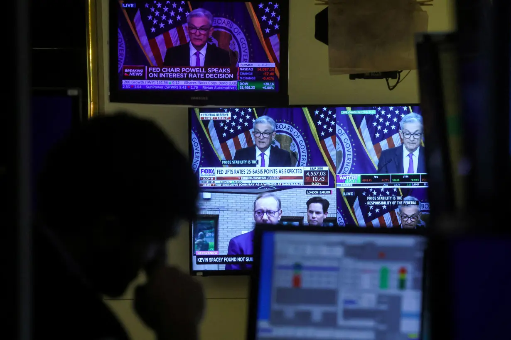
Let me know the depth of the large multi-panel display @ (302, 173). [m]
=> ~3.04 metres.
